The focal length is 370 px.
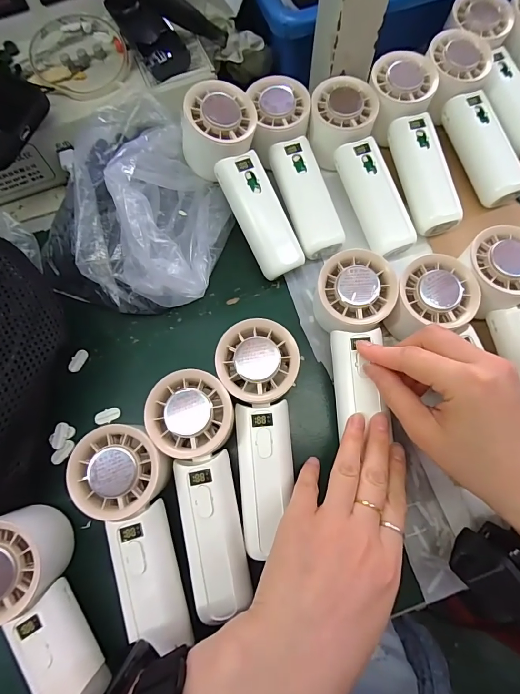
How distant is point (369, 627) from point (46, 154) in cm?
42.0

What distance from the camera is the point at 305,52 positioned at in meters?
0.34

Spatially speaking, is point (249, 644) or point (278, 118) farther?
point (278, 118)

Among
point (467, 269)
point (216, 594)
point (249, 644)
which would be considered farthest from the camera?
point (467, 269)

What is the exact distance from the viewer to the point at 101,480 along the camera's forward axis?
0.23 metres

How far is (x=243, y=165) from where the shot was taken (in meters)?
0.29

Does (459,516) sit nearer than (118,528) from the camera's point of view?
No

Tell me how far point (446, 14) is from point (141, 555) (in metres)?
0.53

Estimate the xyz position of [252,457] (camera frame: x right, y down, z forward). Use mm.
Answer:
(-5, 75, 249)

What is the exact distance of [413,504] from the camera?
0.27 m

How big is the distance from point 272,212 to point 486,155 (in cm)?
20.2

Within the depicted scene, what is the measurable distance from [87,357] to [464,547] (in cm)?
30.8

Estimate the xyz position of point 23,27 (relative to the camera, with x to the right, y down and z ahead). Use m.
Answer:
(-0.217, -0.293, 0.336)

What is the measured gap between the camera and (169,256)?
9.78 inches

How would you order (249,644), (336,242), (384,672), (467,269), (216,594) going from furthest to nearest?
(384,672) > (336,242) > (467,269) > (216,594) > (249,644)

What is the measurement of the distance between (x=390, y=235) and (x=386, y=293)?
68mm

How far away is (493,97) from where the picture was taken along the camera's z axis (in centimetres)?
33.8

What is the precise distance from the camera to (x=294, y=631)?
0.548 ft

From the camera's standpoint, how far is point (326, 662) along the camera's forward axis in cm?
16.6

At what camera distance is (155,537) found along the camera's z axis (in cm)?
23.6

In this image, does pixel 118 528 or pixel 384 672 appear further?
pixel 384 672

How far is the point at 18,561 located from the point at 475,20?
0.56 meters

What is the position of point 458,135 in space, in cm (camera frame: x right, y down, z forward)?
(18.3, -19.4, 33.7)
